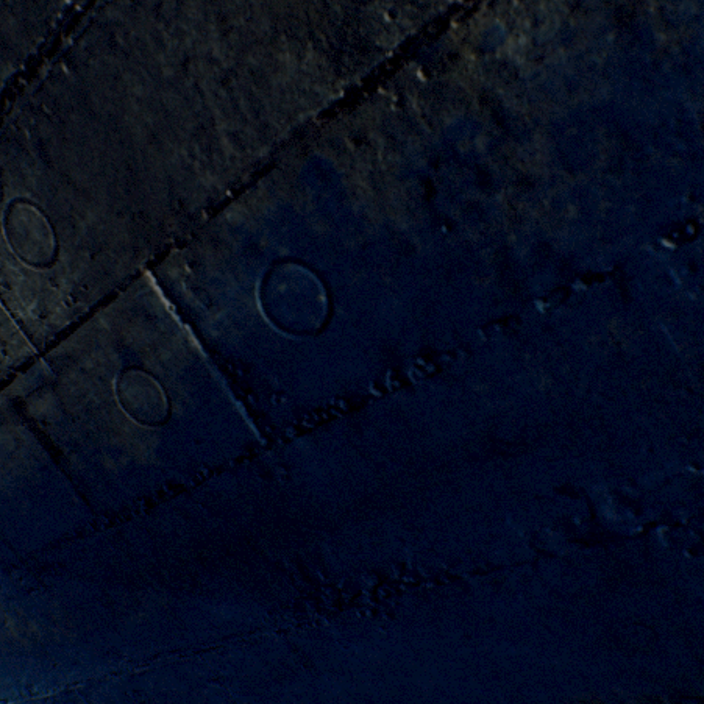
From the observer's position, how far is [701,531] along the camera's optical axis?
0.62m

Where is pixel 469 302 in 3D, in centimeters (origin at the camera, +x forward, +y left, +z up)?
(62, -15, 7)

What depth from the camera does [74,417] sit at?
101cm

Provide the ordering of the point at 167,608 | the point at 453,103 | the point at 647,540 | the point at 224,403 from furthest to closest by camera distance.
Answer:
the point at 167,608
the point at 224,403
the point at 647,540
the point at 453,103

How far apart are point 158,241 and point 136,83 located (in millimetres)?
219

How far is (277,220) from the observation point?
68 cm

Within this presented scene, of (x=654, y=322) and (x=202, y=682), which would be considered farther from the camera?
(x=202, y=682)

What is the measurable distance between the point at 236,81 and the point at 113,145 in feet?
0.76

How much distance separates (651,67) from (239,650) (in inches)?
47.3

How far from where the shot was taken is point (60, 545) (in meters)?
1.20

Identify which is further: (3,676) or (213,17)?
(3,676)

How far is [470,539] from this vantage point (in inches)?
30.1

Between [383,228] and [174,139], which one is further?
[174,139]

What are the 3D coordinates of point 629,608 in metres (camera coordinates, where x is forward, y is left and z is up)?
(0.71, -0.39, -0.35)

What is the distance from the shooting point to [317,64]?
1.88 feet

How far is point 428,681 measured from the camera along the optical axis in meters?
0.92

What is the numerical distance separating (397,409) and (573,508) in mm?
272

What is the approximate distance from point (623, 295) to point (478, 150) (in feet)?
0.78

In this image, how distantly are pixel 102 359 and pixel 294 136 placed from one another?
1.78ft

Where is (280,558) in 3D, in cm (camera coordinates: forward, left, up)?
(94, 12, -36)

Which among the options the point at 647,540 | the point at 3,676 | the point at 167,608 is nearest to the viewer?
the point at 647,540

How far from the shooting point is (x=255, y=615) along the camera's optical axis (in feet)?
3.39

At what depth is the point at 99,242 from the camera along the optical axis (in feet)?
2.68
